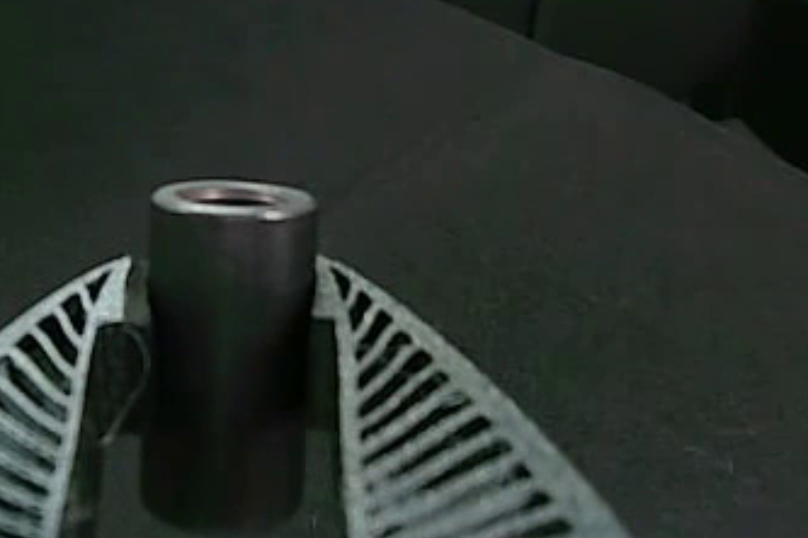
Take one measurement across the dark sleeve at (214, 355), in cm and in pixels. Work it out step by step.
Actual span ≈ 1.9 cm
Opposite edges: (151, 353), (309, 358)
Span in the image = √((309 - 151)² + (358 - 353)²) = 158 px
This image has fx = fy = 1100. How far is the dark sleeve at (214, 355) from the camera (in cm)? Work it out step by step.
Depth = focal length · actual span / span in the image = 1100 · 1.9 / 158 = 13.2 cm
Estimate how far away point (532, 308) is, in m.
0.339
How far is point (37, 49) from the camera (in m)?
0.443
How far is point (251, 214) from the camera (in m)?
0.127
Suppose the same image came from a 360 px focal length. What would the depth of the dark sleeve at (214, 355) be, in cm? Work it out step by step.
Depth = focal length · actual span / span in the image = 360 · 1.9 / 158 = 4.3 cm
